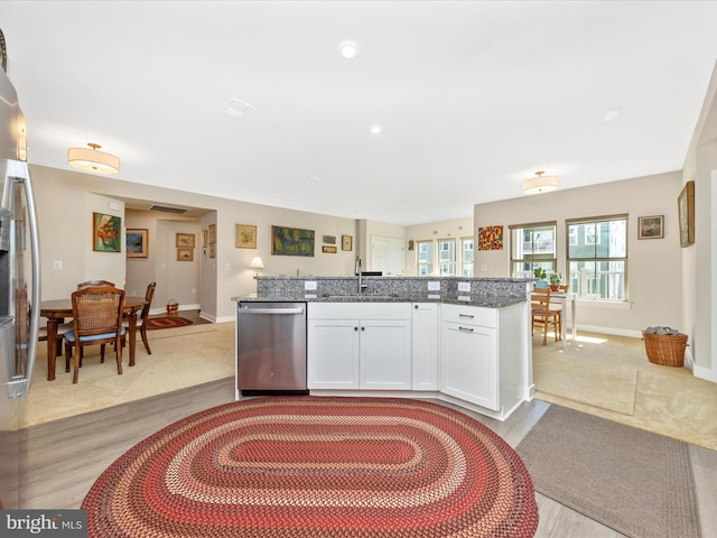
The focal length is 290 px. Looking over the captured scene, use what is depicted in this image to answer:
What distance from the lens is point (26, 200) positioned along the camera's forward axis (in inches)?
41.3

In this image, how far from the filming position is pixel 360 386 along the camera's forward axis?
2.50 metres

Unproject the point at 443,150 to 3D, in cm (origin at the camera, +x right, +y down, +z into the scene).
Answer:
(107, -149, 371)

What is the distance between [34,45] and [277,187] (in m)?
3.57

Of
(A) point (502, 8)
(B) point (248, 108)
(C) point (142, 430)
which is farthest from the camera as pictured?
(B) point (248, 108)

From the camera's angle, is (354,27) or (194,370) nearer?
(354,27)

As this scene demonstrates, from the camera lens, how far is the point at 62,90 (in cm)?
243

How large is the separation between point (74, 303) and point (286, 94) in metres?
2.78

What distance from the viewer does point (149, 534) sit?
122 cm

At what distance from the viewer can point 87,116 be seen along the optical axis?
9.34ft

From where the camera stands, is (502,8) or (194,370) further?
(194,370)

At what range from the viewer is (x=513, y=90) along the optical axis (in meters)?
2.42

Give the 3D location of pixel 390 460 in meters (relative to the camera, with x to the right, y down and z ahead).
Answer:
(0.18, 1.08, 1.67)

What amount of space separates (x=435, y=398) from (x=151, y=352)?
3.59 meters

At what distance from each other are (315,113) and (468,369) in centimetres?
266

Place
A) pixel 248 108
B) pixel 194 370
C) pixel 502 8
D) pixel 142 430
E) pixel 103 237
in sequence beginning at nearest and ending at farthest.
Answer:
pixel 502 8
pixel 142 430
pixel 248 108
pixel 194 370
pixel 103 237

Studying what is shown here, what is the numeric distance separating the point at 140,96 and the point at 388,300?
2.76m

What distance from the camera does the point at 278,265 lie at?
23.6ft

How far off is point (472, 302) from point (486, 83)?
1.74 meters

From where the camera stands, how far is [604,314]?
5.21 m

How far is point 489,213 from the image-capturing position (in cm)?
674

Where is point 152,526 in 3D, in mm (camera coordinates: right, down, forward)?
(-875, 1094, 1250)

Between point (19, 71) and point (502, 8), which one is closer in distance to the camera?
point (502, 8)
